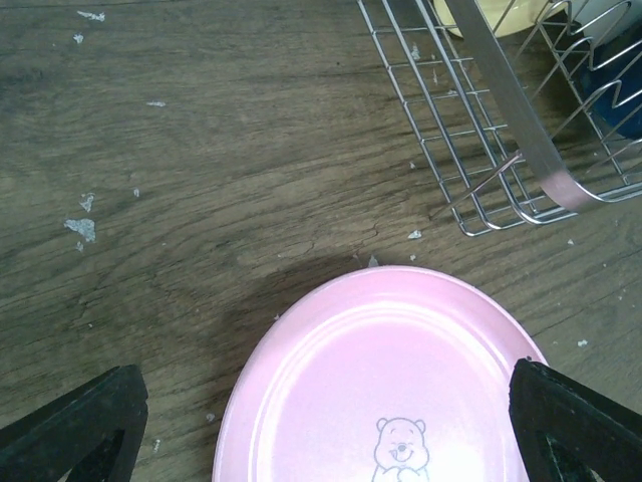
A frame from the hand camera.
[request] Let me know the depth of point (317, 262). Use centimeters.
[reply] ~23.6 centimeters.
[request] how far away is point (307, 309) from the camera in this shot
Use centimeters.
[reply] ~19.8 centimeters.
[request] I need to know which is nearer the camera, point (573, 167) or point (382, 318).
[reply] Point (382, 318).
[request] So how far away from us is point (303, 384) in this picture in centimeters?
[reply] ~20.3 centimeters.
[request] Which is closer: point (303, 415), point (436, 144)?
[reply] Point (303, 415).
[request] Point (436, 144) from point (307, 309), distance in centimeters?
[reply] ~17.4 centimeters.
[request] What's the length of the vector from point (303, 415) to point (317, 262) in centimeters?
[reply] ~8.5 centimeters.
